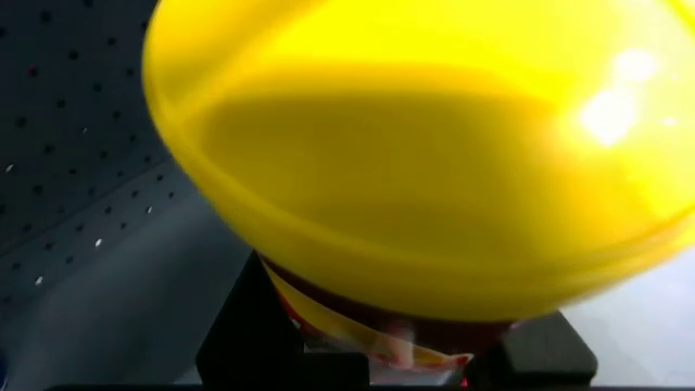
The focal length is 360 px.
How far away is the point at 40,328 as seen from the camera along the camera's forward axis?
0.985 feet

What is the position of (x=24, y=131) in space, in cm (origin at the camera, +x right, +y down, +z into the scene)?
(-24.2, -5.0, 26.5)

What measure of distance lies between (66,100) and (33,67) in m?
0.03

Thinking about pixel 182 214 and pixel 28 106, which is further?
pixel 182 214

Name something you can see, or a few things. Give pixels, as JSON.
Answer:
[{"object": "lid", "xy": [413, 152]}]

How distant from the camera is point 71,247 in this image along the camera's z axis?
323 mm

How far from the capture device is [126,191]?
33.6 cm

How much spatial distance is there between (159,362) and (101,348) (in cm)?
5.3

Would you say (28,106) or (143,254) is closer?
(28,106)

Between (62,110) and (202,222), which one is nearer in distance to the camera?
(62,110)

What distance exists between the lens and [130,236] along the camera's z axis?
1.160 feet

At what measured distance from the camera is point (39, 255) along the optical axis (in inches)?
12.23

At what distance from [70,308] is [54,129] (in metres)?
0.15

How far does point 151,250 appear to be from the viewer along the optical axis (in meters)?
0.34

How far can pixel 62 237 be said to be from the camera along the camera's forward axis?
1.039 feet

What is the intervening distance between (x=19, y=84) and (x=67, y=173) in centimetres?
7.6

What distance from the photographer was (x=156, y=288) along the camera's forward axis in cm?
31.7

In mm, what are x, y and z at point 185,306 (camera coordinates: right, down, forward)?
(-140, 91, 304)
